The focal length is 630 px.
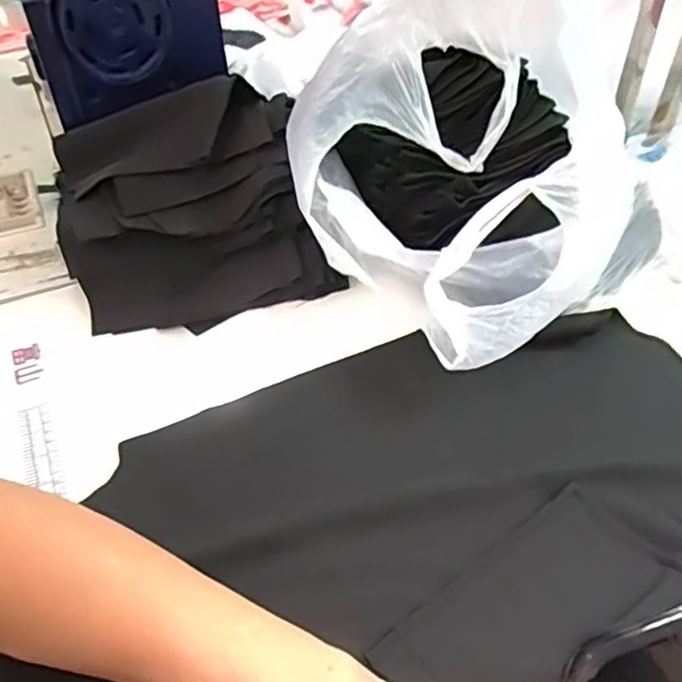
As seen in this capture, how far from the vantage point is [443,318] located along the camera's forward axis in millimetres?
412

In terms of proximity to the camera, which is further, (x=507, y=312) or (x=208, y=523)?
(x=507, y=312)

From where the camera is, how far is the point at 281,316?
0.533 m

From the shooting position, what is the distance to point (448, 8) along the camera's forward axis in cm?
52.4

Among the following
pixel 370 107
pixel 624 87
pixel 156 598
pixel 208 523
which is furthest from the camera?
pixel 624 87

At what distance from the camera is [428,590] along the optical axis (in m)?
0.326

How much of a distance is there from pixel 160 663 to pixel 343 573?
11.6cm

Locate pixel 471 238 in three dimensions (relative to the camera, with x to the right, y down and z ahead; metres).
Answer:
(0.087, -0.066, 0.437)

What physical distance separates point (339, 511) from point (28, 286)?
0.380 m

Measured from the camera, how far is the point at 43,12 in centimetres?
59.0

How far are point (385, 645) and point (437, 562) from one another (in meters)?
0.057

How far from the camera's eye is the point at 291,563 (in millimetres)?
340

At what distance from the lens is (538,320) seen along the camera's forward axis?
413 millimetres

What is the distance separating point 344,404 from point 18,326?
302 millimetres

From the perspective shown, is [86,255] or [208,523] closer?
[208,523]

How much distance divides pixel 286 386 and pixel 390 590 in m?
0.176

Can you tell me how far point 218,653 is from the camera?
25.1 cm

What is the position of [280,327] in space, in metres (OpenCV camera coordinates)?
(-0.051, -0.009, 0.533)

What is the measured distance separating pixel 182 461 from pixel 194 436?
24 mm

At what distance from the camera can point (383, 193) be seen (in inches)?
21.59

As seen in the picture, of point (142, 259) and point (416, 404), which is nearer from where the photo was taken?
point (416, 404)

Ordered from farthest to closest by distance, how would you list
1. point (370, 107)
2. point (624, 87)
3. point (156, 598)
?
point (624, 87) → point (370, 107) → point (156, 598)

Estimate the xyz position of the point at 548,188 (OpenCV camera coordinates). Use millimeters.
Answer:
(137, -99, 442)
